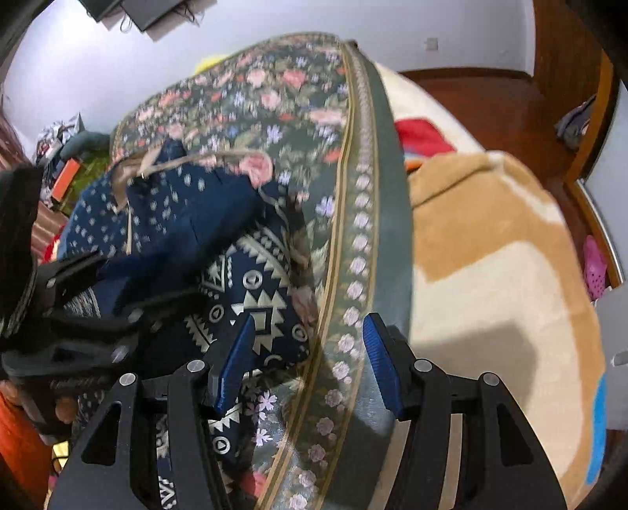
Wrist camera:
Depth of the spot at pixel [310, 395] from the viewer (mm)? 135
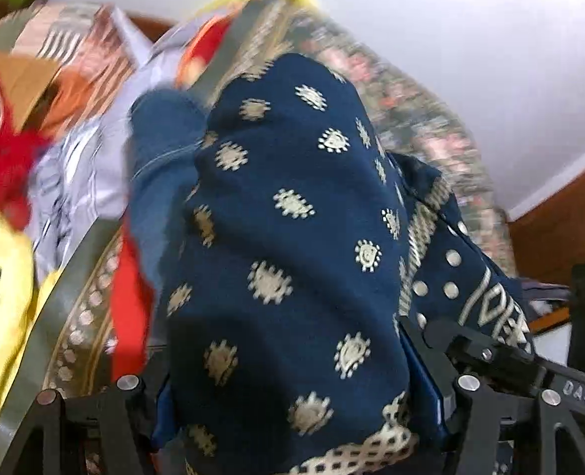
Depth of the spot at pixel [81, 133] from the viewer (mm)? 285
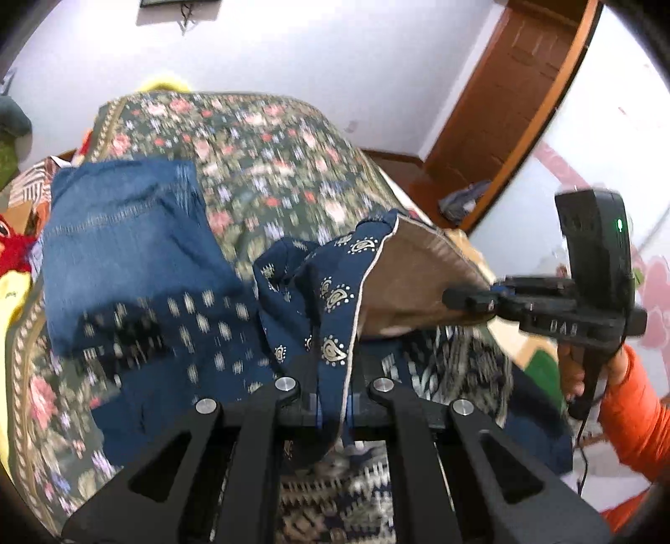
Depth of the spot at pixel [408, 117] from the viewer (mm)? 1739
